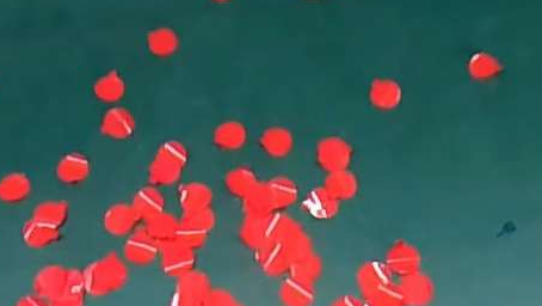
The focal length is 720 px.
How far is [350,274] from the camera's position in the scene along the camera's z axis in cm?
35.4

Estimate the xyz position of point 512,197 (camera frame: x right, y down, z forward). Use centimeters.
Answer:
(12.5, 2.3, 37.4)

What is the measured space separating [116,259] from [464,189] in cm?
18.3

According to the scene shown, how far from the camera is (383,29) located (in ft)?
1.380

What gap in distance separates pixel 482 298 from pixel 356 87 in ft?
0.434

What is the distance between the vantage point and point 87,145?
0.391m

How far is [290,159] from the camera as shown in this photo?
38.4cm

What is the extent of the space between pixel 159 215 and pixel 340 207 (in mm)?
94

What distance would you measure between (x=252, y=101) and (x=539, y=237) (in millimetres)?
167

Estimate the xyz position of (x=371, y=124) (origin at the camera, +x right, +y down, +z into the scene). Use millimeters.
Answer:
(55, -15, 393)

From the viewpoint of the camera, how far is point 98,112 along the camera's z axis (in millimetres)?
401

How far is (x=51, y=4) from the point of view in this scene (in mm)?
434

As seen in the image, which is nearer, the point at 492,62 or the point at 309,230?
the point at 309,230

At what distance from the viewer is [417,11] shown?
0.425 m

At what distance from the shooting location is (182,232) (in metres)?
0.365

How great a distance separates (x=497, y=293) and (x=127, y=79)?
0.753 feet

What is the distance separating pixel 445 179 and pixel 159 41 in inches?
7.14

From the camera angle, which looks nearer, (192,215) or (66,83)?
(192,215)

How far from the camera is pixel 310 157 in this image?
1.262 feet

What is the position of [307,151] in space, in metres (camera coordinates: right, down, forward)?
(0.020, -0.001, 0.387)

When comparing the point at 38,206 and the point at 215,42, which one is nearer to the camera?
the point at 38,206
